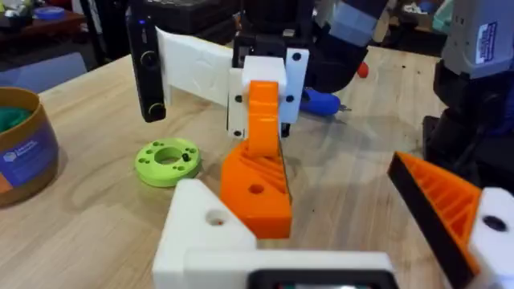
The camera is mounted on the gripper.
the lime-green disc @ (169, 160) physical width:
8.7 cm
